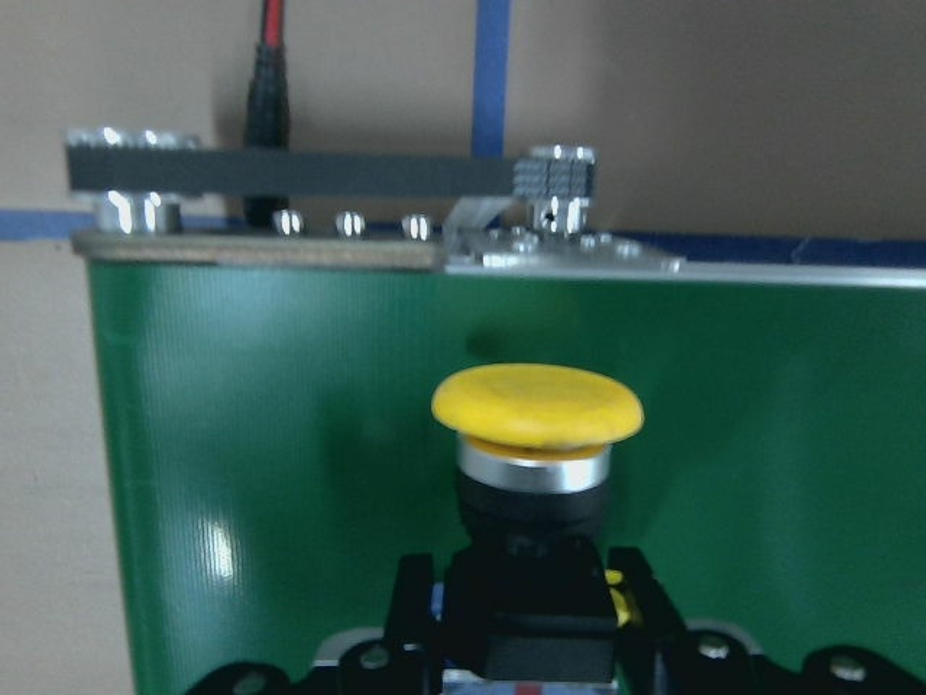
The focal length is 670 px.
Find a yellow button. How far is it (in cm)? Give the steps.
Location: (531, 406)
Edge pixels: (433, 398), (641, 414)
Size in pixels = sqrt((641 - 433)^2 + (414 - 398)^2) = 209 px
True size ≈ 4.3 cm
Depth = focal length * true size / size in pixels = 670 * 4.3 / 209 = 13.8 cm
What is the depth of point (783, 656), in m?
0.181
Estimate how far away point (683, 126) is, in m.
0.212
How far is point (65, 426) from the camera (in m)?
0.226
